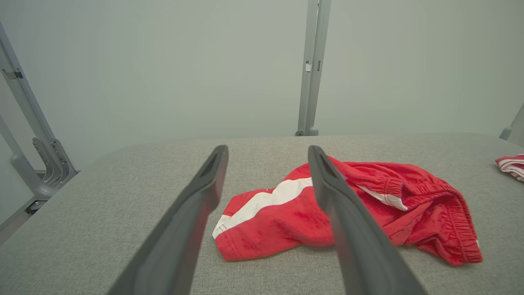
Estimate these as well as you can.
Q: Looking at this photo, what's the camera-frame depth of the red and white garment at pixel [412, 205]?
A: 23.4 centimetres
